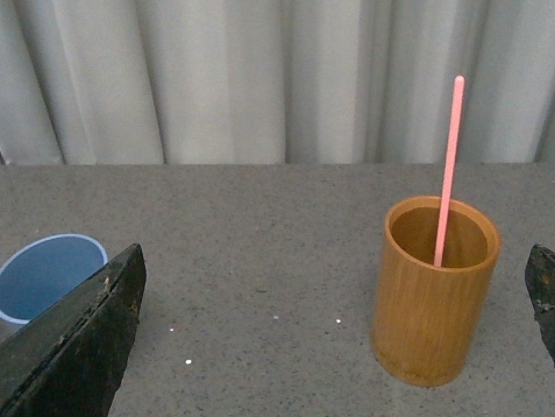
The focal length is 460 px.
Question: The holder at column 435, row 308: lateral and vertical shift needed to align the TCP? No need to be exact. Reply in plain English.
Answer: Move the gripper 0.09m to the right and 0.18m down.

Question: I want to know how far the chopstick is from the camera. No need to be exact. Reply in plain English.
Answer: Roughly 0.36m from the viewpoint.

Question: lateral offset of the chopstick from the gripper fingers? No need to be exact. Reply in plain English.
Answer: Maybe 0.11m to the right.

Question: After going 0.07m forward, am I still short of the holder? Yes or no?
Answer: yes

